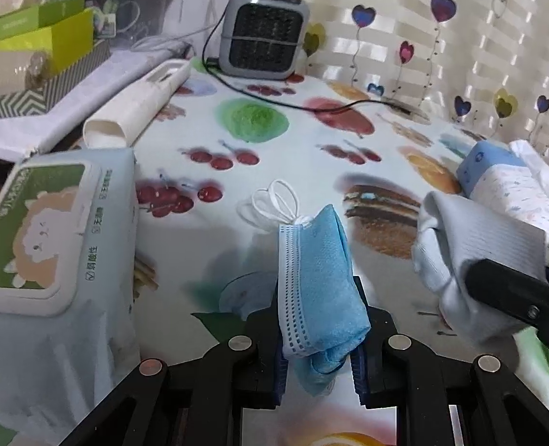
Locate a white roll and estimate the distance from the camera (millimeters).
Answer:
(140, 109), 239 millimeters

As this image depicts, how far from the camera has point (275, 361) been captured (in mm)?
77

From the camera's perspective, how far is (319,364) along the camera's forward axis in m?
0.084

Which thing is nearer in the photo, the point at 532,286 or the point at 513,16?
the point at 532,286

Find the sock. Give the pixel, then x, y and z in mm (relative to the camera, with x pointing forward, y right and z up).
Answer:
(475, 239), at (115, 93, -9)

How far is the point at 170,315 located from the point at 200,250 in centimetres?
4.9

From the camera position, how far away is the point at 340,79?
1.759 ft

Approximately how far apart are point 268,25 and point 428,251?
36.7 centimetres

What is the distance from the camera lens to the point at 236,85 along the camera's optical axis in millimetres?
380

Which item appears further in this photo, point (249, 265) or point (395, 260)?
point (395, 260)

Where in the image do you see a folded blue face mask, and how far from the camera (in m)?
(317, 268), 0.102 m

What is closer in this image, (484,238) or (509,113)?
(484,238)

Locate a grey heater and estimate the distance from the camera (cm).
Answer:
(267,33), 35.0 cm

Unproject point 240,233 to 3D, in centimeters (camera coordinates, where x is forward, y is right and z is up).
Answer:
(20.5, -2.4, -0.7)

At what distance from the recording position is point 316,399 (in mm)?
135

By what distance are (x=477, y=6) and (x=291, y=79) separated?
0.443 m

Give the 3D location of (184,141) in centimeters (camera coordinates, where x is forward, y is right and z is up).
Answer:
(26.6, -8.8, 7.6)

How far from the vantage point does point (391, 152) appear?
1.066 feet

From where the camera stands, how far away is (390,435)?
0.121m

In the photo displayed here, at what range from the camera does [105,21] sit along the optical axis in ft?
1.301

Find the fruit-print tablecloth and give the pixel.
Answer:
(266, 178)
